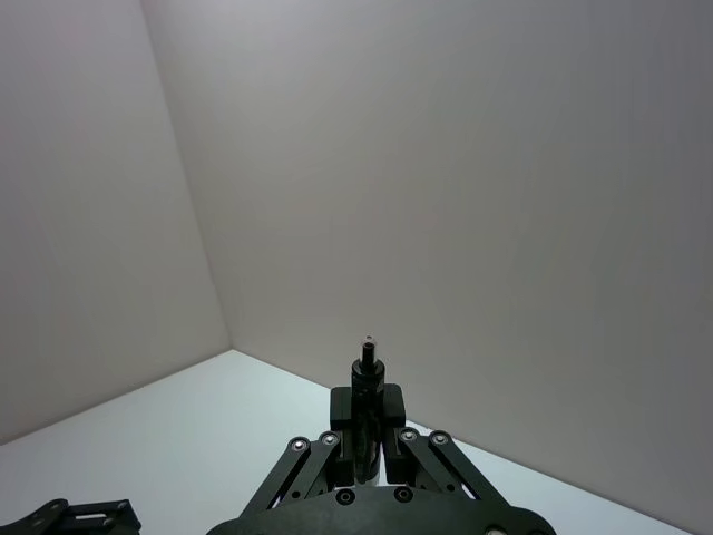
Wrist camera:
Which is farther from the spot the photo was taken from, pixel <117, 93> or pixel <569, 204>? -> The farther one is pixel <117, 93>.
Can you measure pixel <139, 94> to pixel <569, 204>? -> About 0.787 m.
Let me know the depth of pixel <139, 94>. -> It's 0.819 m away.
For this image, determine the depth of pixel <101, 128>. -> It's about 0.783 m away.
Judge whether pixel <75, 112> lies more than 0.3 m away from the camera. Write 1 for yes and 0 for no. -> 1
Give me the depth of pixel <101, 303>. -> The camera is 0.813 m from pixel <101, 303>.
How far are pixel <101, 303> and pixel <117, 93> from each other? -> 0.388 m
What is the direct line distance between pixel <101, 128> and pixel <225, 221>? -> Estimated: 0.269 m.
